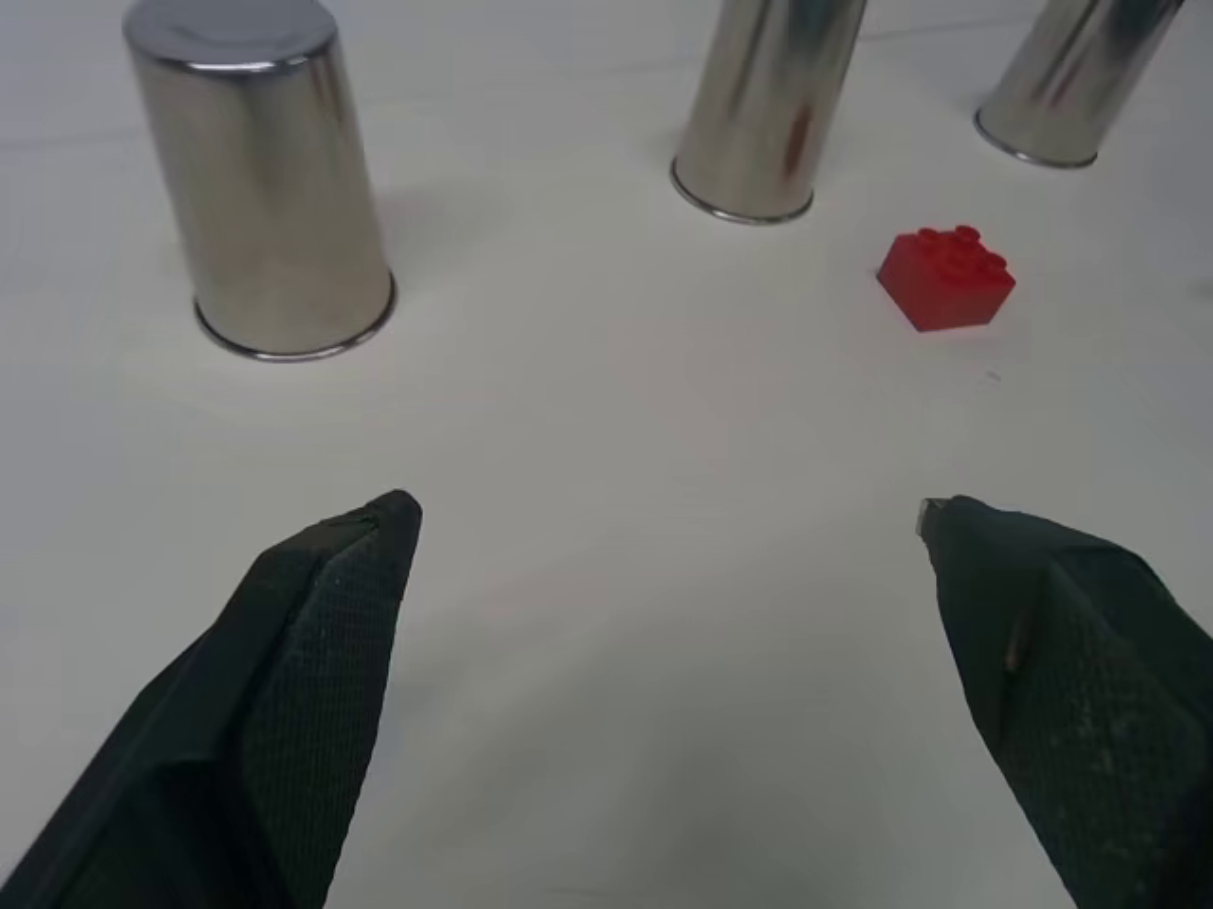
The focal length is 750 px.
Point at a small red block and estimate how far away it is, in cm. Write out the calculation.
Position in the image: (948, 279)
Opposite edges: (902, 236), (988, 321)
Span in the image = √((988 - 902)² + (321 - 236)²) = 121 px
True span ≈ 4.3 cm
Distance from the camera = focal length × true span / span in the image = 750 × 4.3 / 121 = 26.7 cm
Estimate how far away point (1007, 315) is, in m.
0.27
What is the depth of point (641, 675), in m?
0.16
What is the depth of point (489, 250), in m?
0.26
